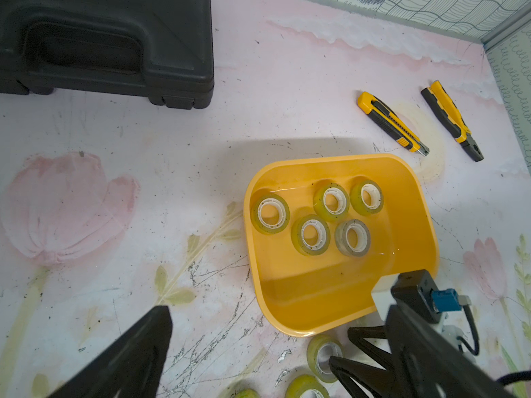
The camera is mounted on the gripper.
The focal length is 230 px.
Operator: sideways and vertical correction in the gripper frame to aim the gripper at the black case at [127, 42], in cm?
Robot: Left: 15.5 centimetres / up: 10.7 centimetres
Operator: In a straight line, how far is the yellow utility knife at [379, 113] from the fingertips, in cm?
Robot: Approximately 37.4 centimetres
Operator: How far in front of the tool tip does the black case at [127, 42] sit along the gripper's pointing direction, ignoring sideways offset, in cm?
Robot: Approximately 21.1 centimetres
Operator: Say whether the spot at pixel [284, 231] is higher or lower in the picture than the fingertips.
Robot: Higher
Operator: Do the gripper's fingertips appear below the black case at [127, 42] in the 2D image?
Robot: Yes
